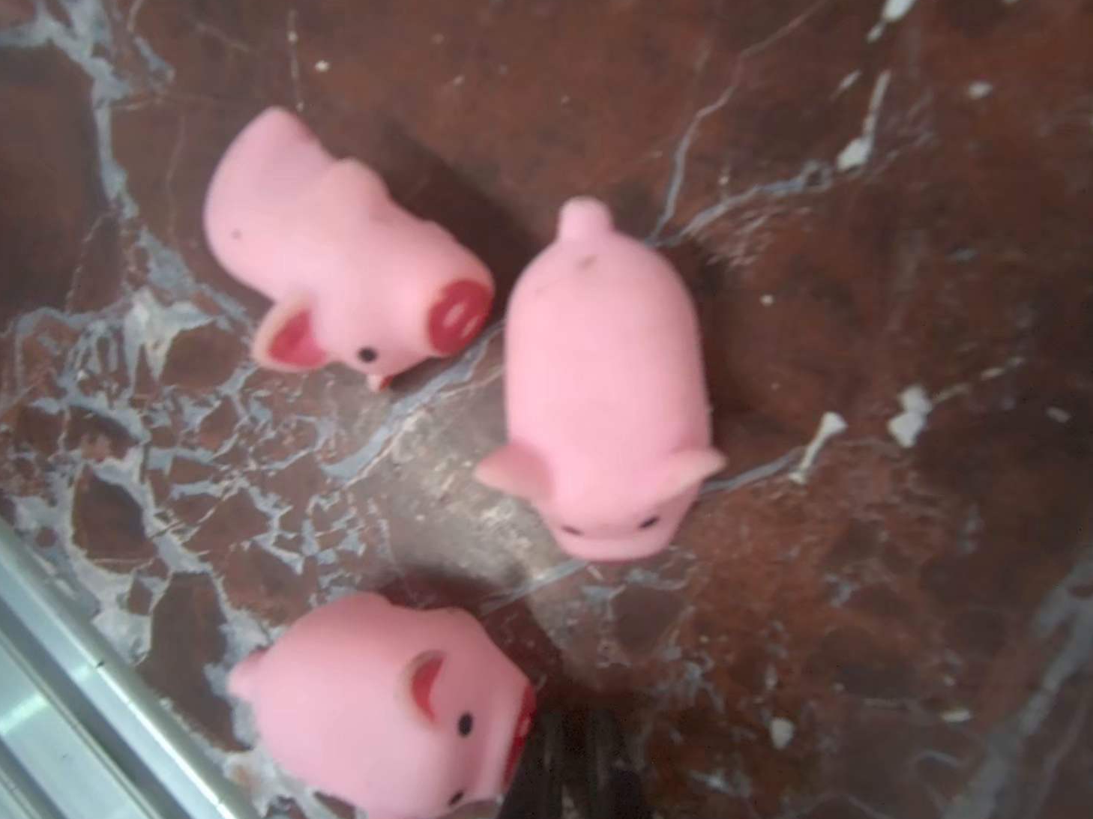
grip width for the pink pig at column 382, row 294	2.9 cm
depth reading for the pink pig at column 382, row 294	7.4 cm
